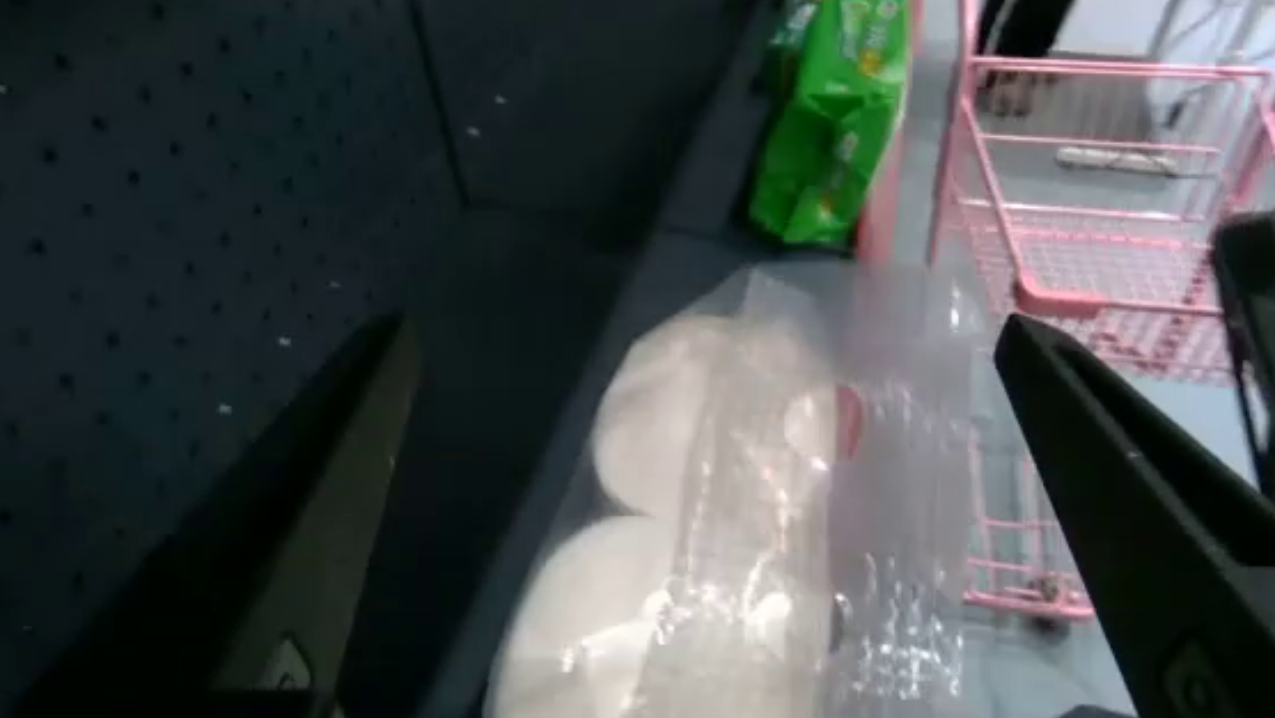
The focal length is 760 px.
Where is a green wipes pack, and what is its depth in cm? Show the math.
Location: (831, 131)
Edges: (791, 96), (890, 133)
Size in the image = √((890 − 791)² + (133 − 96)²) = 106 px
Physical size ≈ 6.3 cm
Distance = focal length × physical size / size in the image = 760 × 6.3 / 106 = 45.2 cm
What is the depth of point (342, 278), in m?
0.415
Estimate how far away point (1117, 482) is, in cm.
9.1
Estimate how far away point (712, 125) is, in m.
0.584
